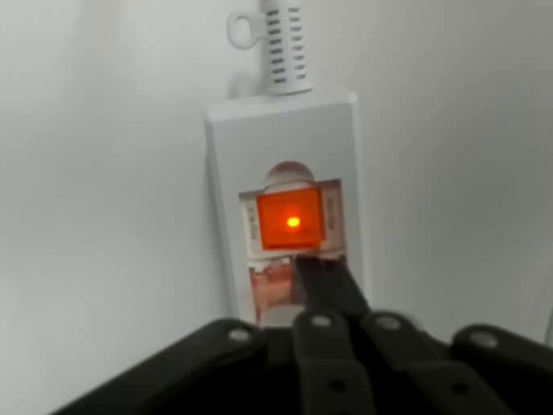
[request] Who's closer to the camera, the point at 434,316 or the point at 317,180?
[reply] The nearer one is the point at 317,180.
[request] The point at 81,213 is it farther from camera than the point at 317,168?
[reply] Yes.
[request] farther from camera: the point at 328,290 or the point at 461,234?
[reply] The point at 461,234, it's more distant.
